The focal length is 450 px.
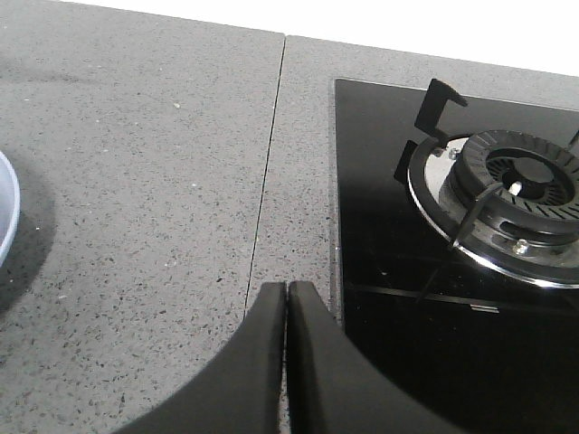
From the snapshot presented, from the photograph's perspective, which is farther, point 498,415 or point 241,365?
point 498,415

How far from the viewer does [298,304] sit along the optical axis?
10.2 cm

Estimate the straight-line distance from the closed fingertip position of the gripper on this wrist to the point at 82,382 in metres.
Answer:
0.160

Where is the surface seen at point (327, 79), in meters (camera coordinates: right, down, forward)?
(0.044, -0.130, 0.485)

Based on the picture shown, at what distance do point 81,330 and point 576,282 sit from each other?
0.997 feet

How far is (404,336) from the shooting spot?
0.857 feet

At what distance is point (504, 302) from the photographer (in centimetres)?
28.7

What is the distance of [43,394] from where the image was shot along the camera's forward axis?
0.222m

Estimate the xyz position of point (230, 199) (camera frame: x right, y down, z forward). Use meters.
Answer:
(-0.042, -0.001, 0.334)

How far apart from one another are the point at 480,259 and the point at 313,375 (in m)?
0.264

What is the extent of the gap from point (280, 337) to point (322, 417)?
2.9 cm

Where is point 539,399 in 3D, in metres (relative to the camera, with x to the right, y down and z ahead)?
(0.136, 0.107, 0.243)

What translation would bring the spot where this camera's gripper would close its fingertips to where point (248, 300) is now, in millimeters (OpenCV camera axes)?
(-23, 31, 153)

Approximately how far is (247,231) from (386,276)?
0.324 feet

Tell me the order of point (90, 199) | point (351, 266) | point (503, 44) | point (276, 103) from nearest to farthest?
1. point (351, 266)
2. point (90, 199)
3. point (276, 103)
4. point (503, 44)

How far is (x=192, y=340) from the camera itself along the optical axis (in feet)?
0.823

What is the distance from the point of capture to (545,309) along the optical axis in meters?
0.286

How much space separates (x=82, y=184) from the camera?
1.069 feet

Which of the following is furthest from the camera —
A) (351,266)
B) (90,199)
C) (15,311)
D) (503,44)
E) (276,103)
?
(503,44)

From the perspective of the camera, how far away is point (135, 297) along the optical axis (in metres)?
0.266

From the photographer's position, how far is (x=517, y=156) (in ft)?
1.211

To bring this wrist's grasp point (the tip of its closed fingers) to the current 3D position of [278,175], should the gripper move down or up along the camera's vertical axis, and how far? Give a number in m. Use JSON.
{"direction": "up", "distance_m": 0.050}

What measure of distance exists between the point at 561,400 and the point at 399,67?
15.11 inches

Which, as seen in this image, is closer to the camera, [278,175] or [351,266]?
[351,266]

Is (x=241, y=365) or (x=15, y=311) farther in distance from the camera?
(x=15, y=311)

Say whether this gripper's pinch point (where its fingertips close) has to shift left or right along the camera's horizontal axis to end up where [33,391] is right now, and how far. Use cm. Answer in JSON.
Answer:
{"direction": "left", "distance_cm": 12.3}

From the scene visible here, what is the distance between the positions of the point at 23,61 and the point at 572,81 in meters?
0.606
